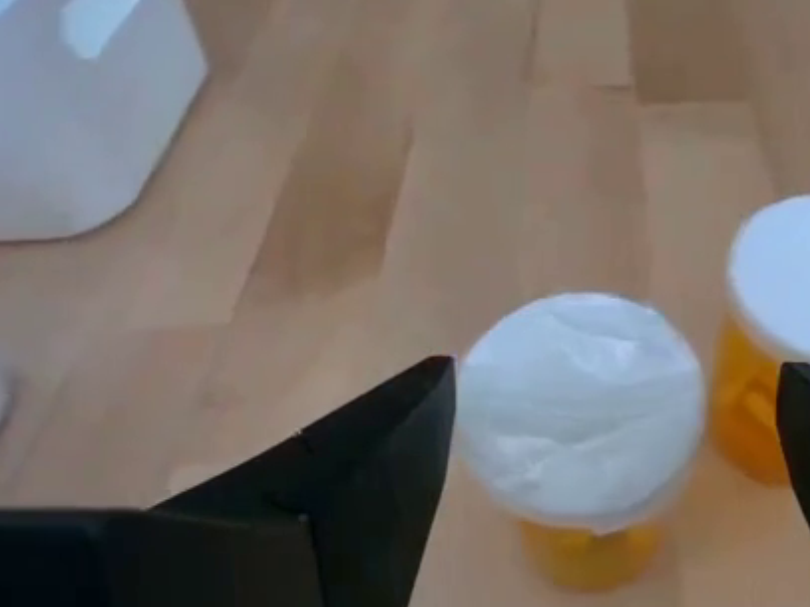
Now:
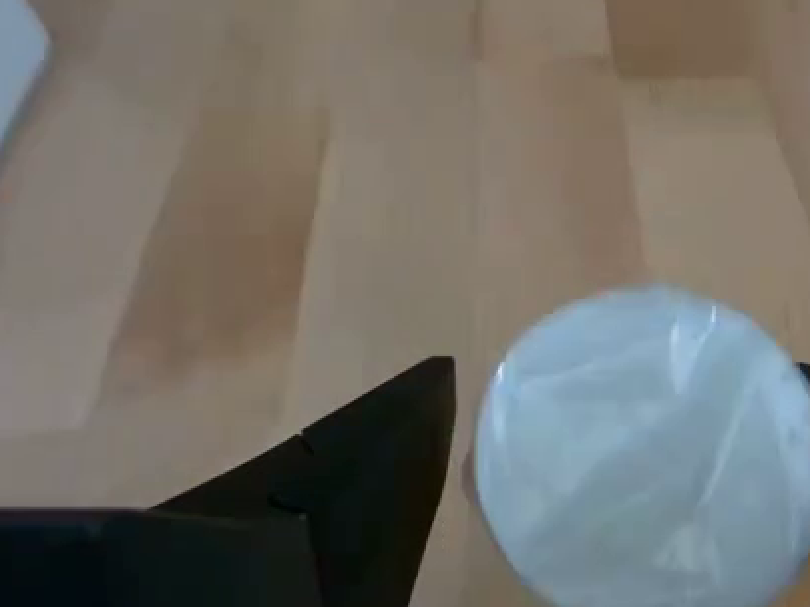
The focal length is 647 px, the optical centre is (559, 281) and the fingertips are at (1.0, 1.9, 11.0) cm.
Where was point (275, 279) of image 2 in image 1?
[368, 234]
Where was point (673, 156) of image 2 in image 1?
[676, 158]
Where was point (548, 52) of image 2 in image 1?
[583, 82]
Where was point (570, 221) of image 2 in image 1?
[591, 201]
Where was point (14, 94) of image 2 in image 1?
[186, 98]
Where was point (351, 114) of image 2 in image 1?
[429, 123]
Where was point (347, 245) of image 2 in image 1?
[422, 213]
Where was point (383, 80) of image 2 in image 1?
[454, 100]
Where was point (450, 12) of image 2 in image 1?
[509, 53]
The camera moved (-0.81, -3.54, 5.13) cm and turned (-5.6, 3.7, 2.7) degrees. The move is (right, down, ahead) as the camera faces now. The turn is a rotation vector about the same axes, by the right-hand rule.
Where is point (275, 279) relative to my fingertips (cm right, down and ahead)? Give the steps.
Same point in image 1: (368, 234)
Lens distortion: small
Without the rotation = (368, 234) rotated by (5.6, -3.7, -2.7) degrees = (316, 178)
Shift in y = 178 - 279 = -101 px
Pixels from centre = 178 - 281 = -103 px
Depth = (focal length * move down - pixels from centre * move ahead) / shift = (647 * (-3.54) - (-103) * 5.13) / (-101) = (-2290.38 - (-528.39)) / (-101) = -1761.99 / (-101) = 17.4 cm
Right of the camera = (x - centre x) * depth / focal length = (275 - 559) * 17.4 / 647 = -7.6 cm
Down from the camera = (y - centre y) * depth / focal length = (279 - 281) * 17.4 / 647 = -0.1 cm
From the fingertips = (right, down, depth) - fingertips = (-7.6, -0.1, 17.4) - (1.0, 1.9, 11.0) = (-8.6, -2.0, 6.4) cm
Is that point where the fingertips would close? no
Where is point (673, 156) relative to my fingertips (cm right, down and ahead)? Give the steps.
Same point in image 1: (676, 158)
Lens distortion: small
Without the rotation = (676, 158) rotated by (5.6, -3.7, -2.7) degrees = (628, 88)
Shift in y = 88 - 156 = -68 px
Pixels from centre = 88 - 281 = -193 px
Depth = (focal length * move down - pixels from centre * move ahead) / shift = (647 * (-3.54) - (-193) * 5.13) / (-68) = (-2290.38 - (-990.09)) / (-68) = -1300.29 / (-68) = 19.1 cm
Right of the camera = (x - centre x) * depth / focal length = (673 - 559) * 19.1 / 647 = 3.4 cm
Down from the camera = (y - centre y) * depth / focal length = (156 - 281) * 19.1 / 647 = -3.7 cm
From the fingertips = (right, down, depth) - fingertips = (3.4, -3.7, 19.1) - (1.0, 1.9, 11.0) = (2.4, -5.6, 8.1) cm
Is that point where the fingertips would close? no
